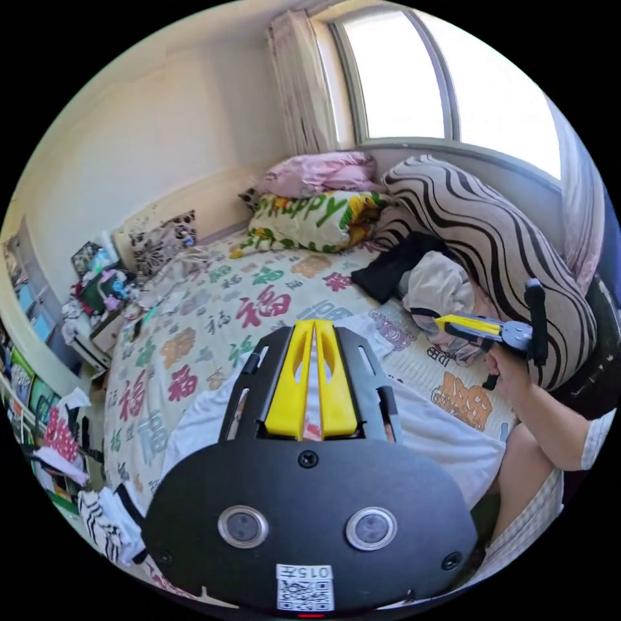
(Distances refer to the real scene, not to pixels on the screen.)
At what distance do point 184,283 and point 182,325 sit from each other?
435 millimetres

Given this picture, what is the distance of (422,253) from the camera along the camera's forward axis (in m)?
0.521

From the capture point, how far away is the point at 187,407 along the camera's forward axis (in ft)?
1.337

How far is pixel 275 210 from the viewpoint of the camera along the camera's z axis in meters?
1.025

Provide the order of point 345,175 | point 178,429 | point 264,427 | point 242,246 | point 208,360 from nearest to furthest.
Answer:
point 264,427 < point 178,429 < point 208,360 < point 345,175 < point 242,246

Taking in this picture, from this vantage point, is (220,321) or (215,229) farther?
(215,229)

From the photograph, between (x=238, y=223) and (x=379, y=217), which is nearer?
(x=379, y=217)

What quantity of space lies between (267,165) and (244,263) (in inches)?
49.27

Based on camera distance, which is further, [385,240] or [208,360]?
[385,240]

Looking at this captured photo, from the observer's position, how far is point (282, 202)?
99.2cm

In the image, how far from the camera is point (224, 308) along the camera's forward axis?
26.85 inches

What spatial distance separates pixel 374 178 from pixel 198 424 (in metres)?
1.429

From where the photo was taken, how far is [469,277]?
0.386m

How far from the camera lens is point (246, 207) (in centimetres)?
145.5

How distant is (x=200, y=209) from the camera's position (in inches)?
49.34

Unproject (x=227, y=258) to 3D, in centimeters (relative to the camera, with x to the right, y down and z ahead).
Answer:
(-54.0, -37.5, 104.5)

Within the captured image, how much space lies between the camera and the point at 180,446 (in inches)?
12.83

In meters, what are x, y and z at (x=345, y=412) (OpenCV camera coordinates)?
(0.013, 0.037, 0.065)

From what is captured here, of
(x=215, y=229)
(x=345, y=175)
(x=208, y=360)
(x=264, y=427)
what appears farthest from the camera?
(x=215, y=229)

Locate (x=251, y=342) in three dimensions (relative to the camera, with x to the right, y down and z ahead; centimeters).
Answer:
(-18.6, 7.6, 53.2)

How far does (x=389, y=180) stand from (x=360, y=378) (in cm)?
89.1

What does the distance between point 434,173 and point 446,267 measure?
1.397 ft

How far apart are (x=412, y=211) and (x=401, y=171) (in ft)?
0.706
